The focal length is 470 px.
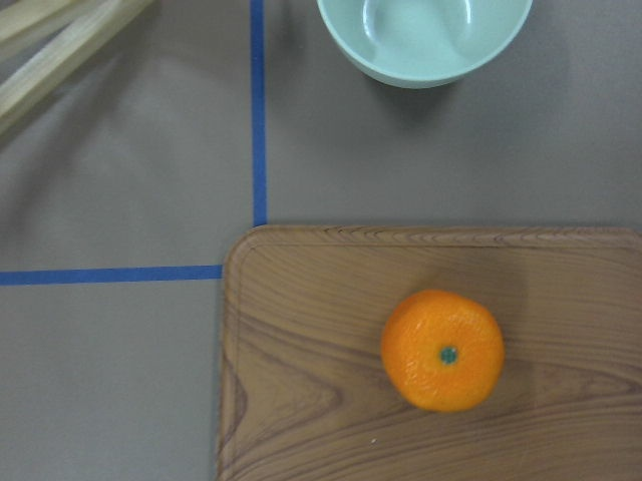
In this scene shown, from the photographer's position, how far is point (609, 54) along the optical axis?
333 millimetres

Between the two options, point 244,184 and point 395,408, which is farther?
point 244,184

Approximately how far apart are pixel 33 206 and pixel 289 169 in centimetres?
19.2

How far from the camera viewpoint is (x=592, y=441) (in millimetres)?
297

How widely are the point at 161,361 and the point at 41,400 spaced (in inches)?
3.61

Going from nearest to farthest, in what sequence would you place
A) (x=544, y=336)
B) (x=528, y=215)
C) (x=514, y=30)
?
(x=514, y=30)
(x=544, y=336)
(x=528, y=215)

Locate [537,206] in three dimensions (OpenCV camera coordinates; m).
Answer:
(0.151, -0.025, 0.327)

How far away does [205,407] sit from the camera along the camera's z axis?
1.077ft

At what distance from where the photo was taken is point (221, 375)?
32.2cm

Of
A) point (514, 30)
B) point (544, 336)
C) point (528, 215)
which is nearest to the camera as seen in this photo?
point (514, 30)

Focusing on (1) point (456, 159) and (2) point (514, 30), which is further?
(1) point (456, 159)

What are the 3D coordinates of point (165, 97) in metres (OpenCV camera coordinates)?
(-0.116, -0.108, 0.346)

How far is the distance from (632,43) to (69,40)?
0.405 metres

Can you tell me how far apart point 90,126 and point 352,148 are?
0.195 meters

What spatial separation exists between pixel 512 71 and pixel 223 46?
212mm

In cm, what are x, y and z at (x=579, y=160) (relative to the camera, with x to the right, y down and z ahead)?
(18.2, -5.8, 32.8)

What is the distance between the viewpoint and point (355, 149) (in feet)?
1.104

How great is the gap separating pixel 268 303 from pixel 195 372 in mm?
74

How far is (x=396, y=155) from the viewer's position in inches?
13.18

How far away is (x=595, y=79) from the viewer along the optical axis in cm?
33.2

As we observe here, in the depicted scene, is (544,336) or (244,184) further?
(244,184)

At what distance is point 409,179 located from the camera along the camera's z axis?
0.333 metres

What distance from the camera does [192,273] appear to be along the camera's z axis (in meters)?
0.336
